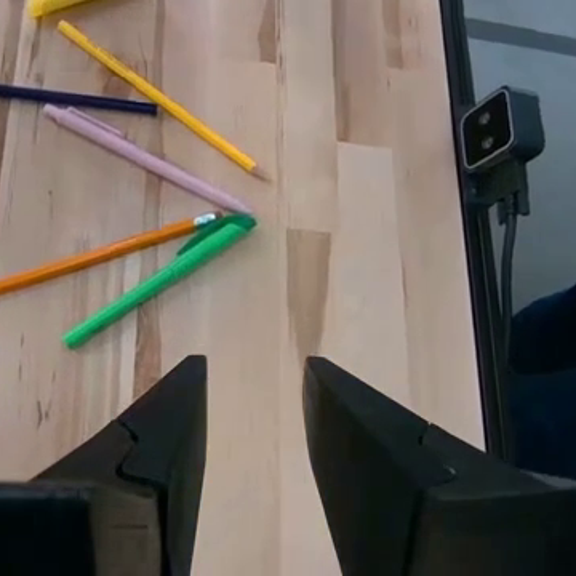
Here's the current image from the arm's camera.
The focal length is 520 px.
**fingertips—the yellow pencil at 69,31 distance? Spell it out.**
thirty-three centimetres

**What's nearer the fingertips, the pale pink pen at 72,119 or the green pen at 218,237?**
the green pen

